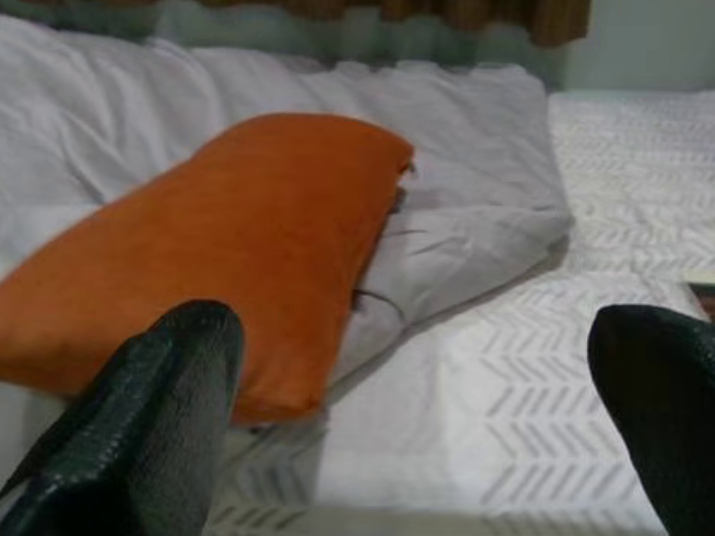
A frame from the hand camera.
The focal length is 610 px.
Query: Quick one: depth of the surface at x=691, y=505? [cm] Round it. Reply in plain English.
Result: In this image, the depth of the surface at x=691, y=505 is roughly 7 centimeters.
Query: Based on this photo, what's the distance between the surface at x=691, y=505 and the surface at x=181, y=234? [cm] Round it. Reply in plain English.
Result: The surface at x=691, y=505 and the surface at x=181, y=234 sit about 35 centimeters from each other.
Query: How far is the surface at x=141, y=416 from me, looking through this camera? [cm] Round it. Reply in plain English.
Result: Measured from the camera, the surface at x=141, y=416 is 7 centimeters away.
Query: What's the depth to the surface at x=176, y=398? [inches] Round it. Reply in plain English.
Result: The range from the camera to the surface at x=176, y=398 is 3 inches.
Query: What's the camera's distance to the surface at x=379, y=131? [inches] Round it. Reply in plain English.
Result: In this image, the depth of the surface at x=379, y=131 is roughly 27 inches.
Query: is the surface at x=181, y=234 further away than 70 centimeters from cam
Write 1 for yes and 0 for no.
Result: 0
